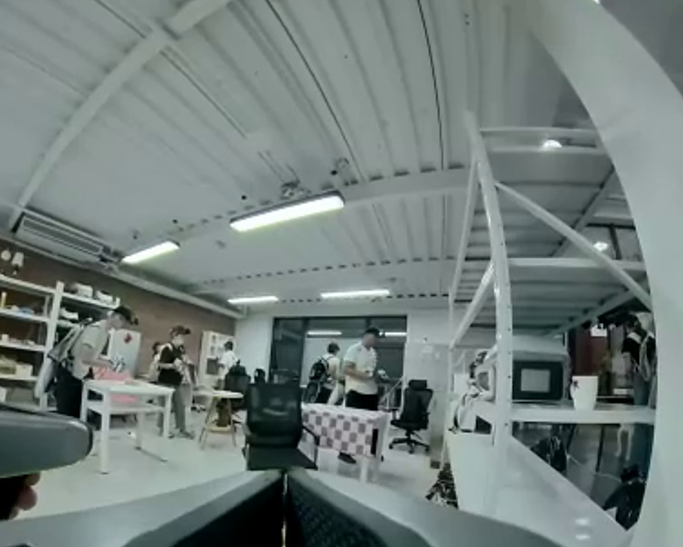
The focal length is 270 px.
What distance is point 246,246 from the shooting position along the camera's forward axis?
156.70 inches

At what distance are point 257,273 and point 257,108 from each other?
3.42 metres

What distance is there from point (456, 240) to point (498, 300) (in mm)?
3191

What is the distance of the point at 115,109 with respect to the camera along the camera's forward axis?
1.61 metres

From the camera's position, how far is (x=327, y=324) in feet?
15.82

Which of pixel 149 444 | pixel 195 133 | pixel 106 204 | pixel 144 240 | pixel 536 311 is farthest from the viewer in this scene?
pixel 144 240

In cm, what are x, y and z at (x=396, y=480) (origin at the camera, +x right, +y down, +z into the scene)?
(66.5, 208.7, 235.8)

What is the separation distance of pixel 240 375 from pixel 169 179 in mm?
3292

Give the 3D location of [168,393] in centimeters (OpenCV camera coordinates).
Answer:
(-168.7, 113.4, 216.0)

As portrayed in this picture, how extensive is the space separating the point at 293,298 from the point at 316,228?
6.009 feet

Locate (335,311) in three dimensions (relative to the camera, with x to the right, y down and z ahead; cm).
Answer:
(-10.6, 68.5, 496.9)

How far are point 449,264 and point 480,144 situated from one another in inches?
139.07

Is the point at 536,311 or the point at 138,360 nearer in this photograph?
the point at 536,311

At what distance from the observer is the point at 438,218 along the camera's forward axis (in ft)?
10.61

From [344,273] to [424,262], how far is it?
4.230 feet

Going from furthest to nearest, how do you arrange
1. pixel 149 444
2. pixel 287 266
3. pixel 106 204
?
pixel 287 266 > pixel 106 204 > pixel 149 444

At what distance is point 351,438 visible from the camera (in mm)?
1972

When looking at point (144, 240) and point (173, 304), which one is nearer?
point (144, 240)

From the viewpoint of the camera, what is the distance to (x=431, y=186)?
2.44 metres

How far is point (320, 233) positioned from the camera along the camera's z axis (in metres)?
3.65

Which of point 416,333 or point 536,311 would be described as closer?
point 536,311

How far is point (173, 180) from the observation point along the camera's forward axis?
2.52 meters

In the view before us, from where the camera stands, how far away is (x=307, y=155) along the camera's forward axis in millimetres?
2376
